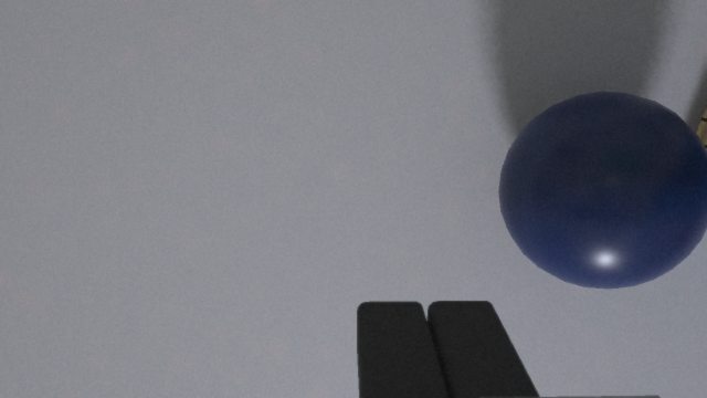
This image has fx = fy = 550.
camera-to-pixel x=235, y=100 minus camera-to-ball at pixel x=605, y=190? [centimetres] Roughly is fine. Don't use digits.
five centimetres
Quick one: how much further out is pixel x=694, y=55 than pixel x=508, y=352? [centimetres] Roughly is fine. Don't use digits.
eight centimetres
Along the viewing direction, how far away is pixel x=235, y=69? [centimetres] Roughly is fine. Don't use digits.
eighteen centimetres
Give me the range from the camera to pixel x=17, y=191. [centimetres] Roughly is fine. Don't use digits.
nineteen centimetres
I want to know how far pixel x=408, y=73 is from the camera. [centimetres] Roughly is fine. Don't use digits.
seventeen centimetres
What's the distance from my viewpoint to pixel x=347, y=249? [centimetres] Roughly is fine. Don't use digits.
nineteen centimetres
